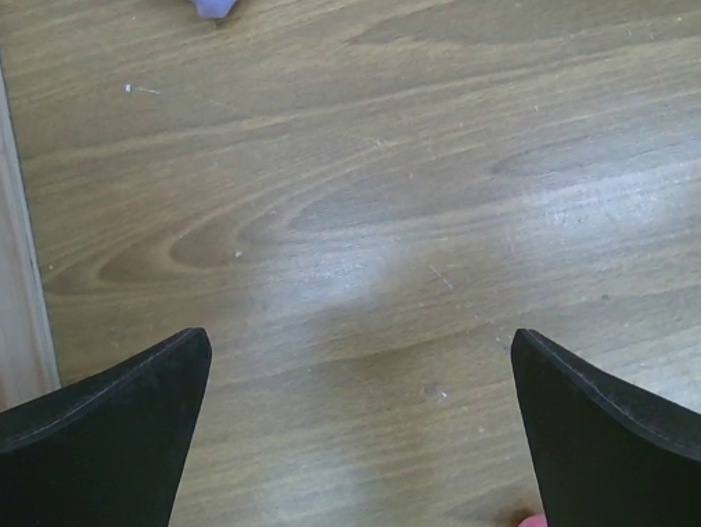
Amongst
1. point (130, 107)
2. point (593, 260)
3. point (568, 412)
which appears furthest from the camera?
point (130, 107)

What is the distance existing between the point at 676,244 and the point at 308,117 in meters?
0.177

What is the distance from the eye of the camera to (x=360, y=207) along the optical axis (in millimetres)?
249

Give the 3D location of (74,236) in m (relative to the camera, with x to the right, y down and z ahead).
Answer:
(-0.130, -0.013, 0.262)

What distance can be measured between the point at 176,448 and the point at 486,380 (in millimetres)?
152

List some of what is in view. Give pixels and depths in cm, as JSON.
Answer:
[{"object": "table", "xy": [489, 143], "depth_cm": 24.4}]

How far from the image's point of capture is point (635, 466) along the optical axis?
7.6 centimetres

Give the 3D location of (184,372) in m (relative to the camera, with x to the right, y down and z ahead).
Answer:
(-0.041, 0.027, 0.135)

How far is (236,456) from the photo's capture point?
252mm

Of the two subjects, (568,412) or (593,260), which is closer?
(568,412)

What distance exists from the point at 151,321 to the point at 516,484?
18.4 centimetres

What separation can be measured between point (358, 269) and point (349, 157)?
0.169 ft

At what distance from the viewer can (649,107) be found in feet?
0.779

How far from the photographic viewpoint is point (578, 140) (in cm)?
24.0

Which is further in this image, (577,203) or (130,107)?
(130,107)

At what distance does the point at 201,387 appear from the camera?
0.148 meters

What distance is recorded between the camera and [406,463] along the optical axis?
24.4 centimetres

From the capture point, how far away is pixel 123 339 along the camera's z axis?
0.258 m
